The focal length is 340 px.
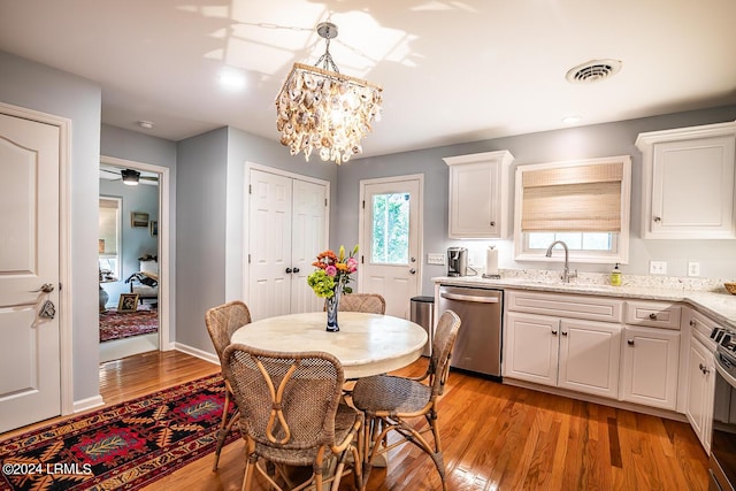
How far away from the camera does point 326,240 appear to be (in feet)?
15.6

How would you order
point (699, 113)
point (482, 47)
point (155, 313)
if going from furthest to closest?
point (155, 313) > point (699, 113) > point (482, 47)

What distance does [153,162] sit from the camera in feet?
12.7

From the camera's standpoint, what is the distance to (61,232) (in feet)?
7.98

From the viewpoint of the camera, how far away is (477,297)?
324 cm

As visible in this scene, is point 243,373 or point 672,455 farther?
point 672,455

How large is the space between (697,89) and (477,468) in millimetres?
3056

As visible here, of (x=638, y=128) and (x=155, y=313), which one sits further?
(x=155, y=313)

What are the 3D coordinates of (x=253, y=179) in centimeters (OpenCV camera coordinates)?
(-125, -72, 376)

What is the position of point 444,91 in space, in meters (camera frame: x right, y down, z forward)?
(0.59, -1.19, 2.66)

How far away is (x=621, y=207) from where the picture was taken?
10.2 ft

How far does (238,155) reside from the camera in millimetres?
3621

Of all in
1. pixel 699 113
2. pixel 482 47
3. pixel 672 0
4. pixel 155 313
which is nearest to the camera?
pixel 672 0

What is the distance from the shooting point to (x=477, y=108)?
299 cm

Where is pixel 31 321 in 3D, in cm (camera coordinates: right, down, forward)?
(-228, 51, 233)

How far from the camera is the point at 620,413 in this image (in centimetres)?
266

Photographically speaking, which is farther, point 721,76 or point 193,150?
point 193,150

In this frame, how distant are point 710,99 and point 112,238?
29.4 feet

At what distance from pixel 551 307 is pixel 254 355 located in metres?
2.61

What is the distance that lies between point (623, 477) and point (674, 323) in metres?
1.22

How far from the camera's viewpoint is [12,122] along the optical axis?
2.24 metres

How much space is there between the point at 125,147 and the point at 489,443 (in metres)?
4.33

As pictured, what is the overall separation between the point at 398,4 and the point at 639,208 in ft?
9.16
